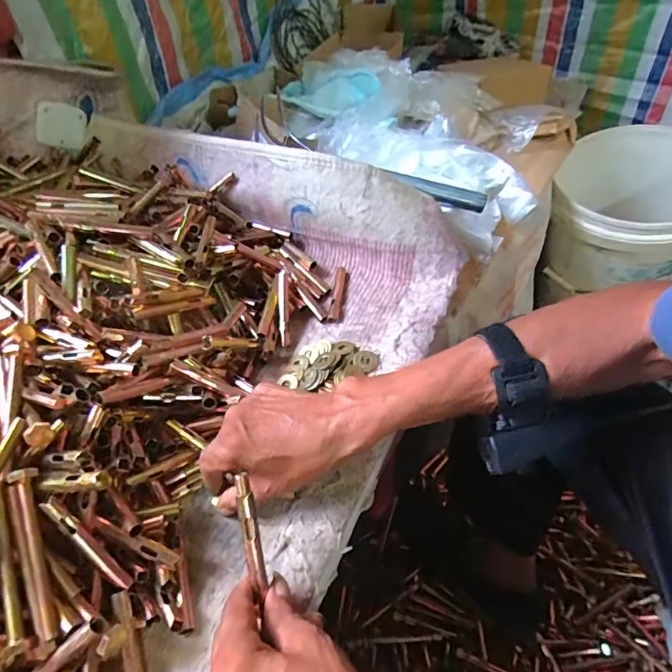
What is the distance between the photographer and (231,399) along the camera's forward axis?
42.2cm

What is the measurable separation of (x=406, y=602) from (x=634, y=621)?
0.341 m

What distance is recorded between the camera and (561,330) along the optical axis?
334 mm

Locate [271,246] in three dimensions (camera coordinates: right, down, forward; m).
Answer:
(-0.083, -0.115, 0.597)

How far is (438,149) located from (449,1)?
2.809ft

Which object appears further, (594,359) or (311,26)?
(311,26)

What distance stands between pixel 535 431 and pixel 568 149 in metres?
0.791

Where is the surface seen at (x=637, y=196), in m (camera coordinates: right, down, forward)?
(0.709, -0.329, 1.092)

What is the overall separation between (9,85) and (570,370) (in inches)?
29.10

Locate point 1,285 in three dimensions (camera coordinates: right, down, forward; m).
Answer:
(-0.325, -0.049, 0.452)

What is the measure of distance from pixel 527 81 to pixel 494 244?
1.806ft

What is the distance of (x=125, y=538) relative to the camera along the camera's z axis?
338mm

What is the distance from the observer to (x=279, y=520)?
0.378 metres

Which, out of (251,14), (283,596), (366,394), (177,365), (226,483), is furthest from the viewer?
(251,14)

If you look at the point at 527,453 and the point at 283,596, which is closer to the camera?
the point at 283,596

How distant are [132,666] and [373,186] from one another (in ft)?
1.590

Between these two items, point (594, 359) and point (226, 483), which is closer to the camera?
point (594, 359)

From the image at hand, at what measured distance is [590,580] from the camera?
2.443 ft

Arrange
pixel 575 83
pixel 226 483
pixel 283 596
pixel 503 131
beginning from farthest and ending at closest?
pixel 575 83 → pixel 503 131 → pixel 226 483 → pixel 283 596

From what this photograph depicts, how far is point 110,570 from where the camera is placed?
32.2cm

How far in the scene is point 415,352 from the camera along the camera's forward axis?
47.8cm

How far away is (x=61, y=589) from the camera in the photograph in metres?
0.305

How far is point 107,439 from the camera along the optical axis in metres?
0.377
